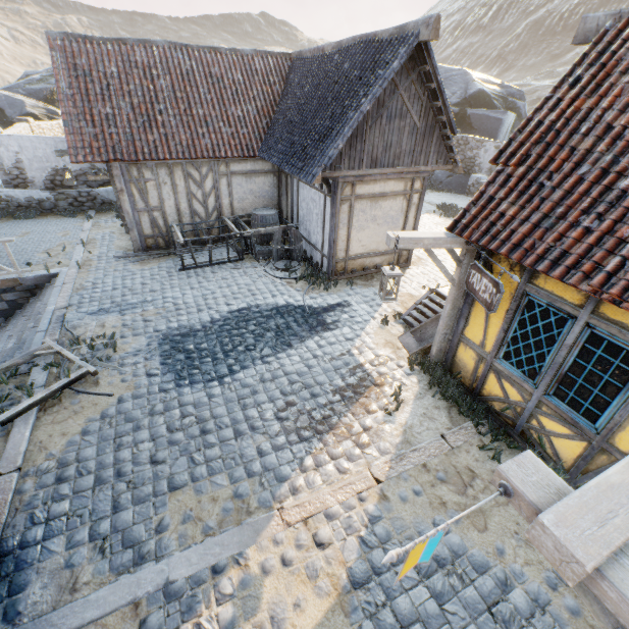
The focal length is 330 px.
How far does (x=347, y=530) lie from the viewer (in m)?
4.27

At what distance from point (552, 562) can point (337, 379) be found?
489cm

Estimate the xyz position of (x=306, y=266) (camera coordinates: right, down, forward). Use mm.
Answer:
(-268, -1525, 10361)

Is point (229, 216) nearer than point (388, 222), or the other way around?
point (388, 222)

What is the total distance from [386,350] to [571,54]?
8615 centimetres

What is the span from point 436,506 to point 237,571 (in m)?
2.72

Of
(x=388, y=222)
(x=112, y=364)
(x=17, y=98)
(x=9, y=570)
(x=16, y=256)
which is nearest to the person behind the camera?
(x=9, y=570)

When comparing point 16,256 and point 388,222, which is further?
point 16,256

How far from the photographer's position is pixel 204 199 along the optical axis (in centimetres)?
1101

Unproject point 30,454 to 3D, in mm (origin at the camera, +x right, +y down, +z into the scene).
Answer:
(-4339, 2129, 4979)

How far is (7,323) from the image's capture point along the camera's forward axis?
9697 millimetres

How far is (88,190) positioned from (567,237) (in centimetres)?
1732

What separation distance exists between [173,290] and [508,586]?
9058 mm

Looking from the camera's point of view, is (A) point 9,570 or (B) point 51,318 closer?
(A) point 9,570

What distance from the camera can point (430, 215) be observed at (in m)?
15.9

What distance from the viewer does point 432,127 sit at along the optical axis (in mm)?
8729

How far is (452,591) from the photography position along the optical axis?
3.79 m

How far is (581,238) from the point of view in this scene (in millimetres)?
4025

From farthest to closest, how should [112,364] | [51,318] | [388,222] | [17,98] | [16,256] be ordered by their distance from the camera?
[17,98], [16,256], [388,222], [51,318], [112,364]

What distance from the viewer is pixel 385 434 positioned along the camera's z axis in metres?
5.49

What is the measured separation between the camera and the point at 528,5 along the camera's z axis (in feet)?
227

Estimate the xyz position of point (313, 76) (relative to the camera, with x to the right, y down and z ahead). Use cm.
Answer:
(-4, -743, 1011)

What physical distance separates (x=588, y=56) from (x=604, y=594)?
6658mm
